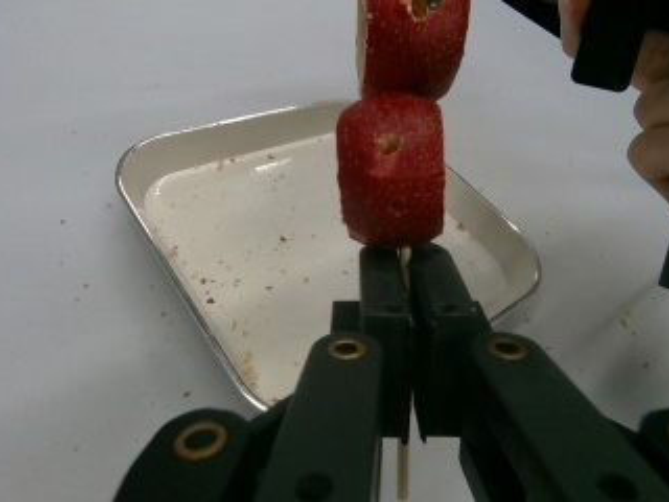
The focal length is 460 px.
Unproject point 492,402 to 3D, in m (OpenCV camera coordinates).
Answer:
(0.022, 0.021, 0.062)

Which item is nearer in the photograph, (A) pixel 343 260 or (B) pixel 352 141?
(B) pixel 352 141

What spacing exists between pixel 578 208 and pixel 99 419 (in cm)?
26.9

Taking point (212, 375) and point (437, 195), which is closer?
point (437, 195)

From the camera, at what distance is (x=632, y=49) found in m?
0.14

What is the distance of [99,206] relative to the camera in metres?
0.20

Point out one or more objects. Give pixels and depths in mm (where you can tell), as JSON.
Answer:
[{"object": "tray floor", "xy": [256, 239], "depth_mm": 199}, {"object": "white metal tray", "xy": [170, 170], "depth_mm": 214}, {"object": "thin wooden skewer", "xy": [402, 473]}]

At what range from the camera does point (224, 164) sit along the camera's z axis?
227 millimetres

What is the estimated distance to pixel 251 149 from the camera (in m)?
0.24

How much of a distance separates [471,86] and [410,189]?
0.31 metres

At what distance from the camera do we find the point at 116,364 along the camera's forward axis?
0.508 feet

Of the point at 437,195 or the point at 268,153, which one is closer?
the point at 437,195

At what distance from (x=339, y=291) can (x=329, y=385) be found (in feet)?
0.42

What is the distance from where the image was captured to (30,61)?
0.25 m

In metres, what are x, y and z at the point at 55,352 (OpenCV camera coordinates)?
(-0.092, 0.034, 0.154)

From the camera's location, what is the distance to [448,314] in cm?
7.5

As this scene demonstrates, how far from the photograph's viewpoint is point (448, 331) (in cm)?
7.4

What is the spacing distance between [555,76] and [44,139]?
39.7 cm
